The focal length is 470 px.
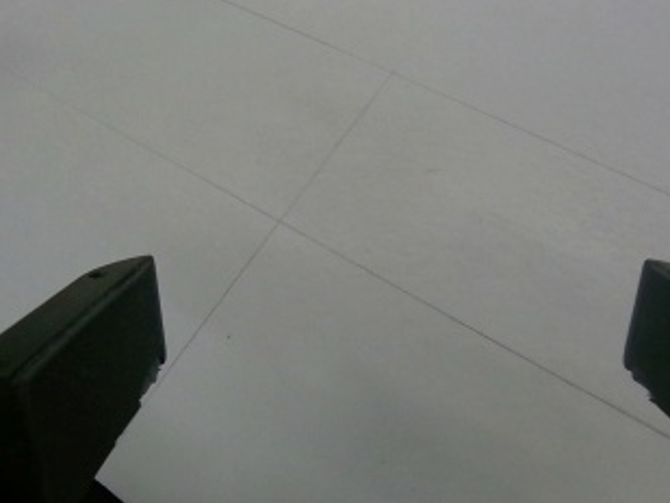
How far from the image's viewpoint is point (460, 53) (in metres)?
0.226

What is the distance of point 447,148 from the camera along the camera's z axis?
20.4 cm

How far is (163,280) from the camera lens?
0.606 feet

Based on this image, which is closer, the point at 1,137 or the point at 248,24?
the point at 1,137

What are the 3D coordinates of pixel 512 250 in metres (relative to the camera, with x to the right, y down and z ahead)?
(0.070, 0.000, 0.183)

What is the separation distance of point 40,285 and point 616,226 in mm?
229

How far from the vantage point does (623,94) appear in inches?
8.32

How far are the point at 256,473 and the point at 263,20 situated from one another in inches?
8.20

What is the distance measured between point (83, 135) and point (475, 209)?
0.578 feet

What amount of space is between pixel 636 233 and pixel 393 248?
0.097 meters

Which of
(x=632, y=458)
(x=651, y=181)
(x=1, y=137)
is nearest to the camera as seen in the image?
(x=632, y=458)

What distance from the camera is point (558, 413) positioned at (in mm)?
159

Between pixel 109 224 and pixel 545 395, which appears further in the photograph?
pixel 109 224

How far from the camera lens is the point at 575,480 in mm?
150

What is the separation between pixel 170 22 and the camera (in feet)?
0.791

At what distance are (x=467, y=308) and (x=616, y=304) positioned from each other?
56mm

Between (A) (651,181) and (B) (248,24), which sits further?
(B) (248,24)

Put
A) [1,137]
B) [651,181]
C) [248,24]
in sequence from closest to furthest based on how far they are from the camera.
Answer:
[651,181] < [1,137] < [248,24]

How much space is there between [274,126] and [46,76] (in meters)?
0.117

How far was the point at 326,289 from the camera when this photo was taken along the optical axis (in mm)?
180

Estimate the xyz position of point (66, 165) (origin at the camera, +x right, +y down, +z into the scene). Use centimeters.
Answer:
(-11.7, -3.7, 20.8)

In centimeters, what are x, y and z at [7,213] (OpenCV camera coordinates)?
(-13.7, -1.6, 19.9)

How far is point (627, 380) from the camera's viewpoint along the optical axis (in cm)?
16.1
